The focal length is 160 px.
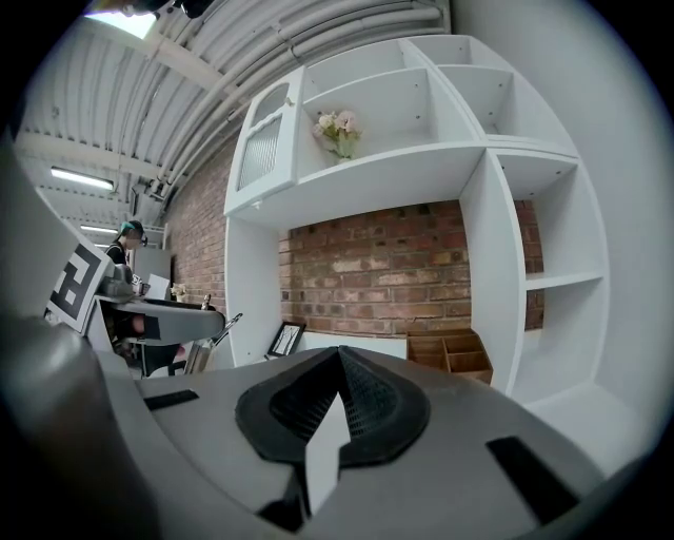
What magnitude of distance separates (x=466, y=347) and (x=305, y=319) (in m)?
0.60

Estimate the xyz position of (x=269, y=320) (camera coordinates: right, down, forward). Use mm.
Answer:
(-274, 203, 579)

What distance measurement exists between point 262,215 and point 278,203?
0.363 feet

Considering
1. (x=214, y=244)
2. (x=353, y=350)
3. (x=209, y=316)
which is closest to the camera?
(x=353, y=350)

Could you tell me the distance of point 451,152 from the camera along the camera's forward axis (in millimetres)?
223

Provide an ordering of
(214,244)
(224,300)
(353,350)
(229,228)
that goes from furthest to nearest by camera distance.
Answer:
(214,244), (224,300), (229,228), (353,350)

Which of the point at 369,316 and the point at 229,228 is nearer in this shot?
the point at 229,228

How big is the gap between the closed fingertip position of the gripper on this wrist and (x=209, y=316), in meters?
0.12

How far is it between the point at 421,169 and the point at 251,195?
42.7 centimetres

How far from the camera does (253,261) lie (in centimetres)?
53.8

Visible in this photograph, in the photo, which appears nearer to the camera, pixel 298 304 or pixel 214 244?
pixel 298 304

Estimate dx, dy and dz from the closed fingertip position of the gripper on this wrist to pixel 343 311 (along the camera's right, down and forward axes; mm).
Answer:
(27, 117, 506)

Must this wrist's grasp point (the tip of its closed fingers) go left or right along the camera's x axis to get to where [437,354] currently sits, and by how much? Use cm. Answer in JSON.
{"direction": "right", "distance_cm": 26.9}

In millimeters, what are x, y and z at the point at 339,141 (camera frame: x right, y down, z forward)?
(3, -396, 421)

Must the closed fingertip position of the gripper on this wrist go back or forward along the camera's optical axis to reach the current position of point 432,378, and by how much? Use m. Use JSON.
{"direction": "back", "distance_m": 0.047}

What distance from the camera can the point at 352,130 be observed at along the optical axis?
1.340 feet

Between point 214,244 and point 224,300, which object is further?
point 214,244

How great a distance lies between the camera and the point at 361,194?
0.40 m

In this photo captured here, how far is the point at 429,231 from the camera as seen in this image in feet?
1.64

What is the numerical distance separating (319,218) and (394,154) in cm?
35.5

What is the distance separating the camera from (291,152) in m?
0.33

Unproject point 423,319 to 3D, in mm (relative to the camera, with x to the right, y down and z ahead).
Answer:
(293, 174, 496)

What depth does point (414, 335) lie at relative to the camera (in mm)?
394

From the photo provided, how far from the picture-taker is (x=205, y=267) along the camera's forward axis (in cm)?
110.4

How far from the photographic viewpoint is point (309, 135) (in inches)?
15.47

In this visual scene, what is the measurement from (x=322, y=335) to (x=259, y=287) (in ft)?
0.97

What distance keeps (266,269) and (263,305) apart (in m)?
0.14
